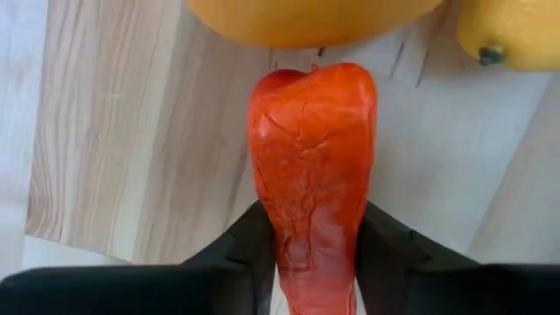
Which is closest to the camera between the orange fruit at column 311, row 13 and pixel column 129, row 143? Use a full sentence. Looking at the orange fruit at column 311, row 13 and pixel column 129, row 143, the camera sits closer to the orange fruit at column 311, row 13.
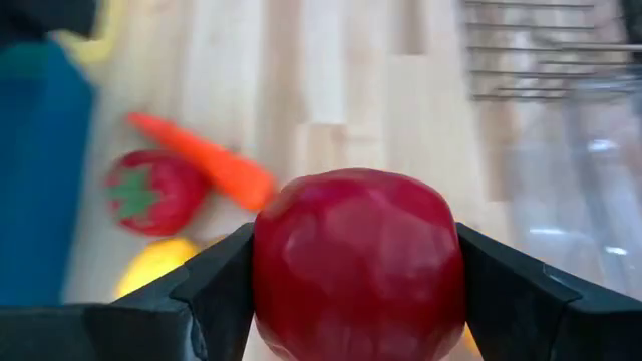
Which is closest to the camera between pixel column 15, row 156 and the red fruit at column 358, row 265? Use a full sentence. Looking at pixel column 15, row 156 and the red fruit at column 358, row 265, the camera sits closer to the red fruit at column 358, row 265.
